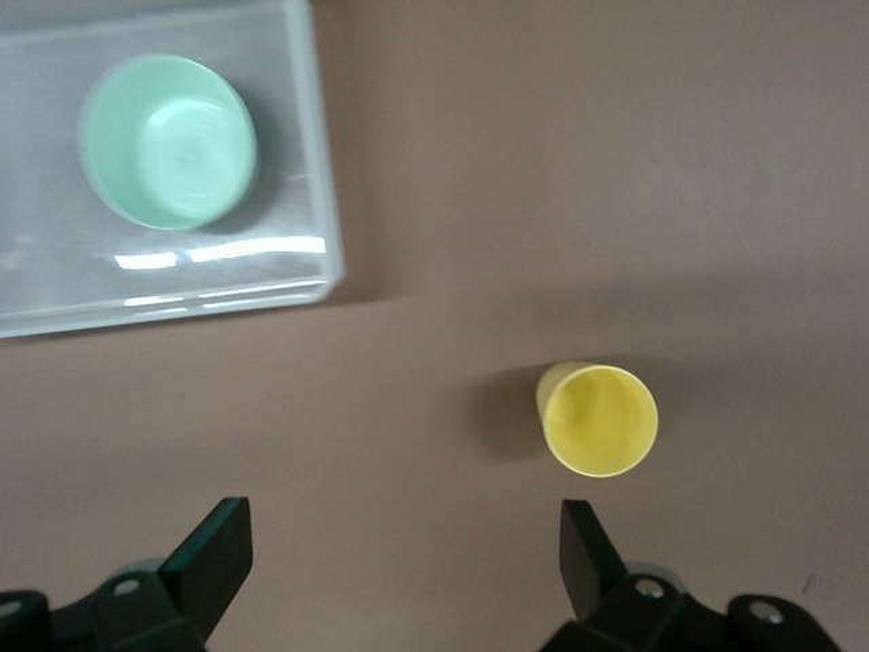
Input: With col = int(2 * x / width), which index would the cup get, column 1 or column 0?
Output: column 1
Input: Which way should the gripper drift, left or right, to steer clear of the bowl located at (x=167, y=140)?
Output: right
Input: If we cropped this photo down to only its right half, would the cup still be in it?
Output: yes
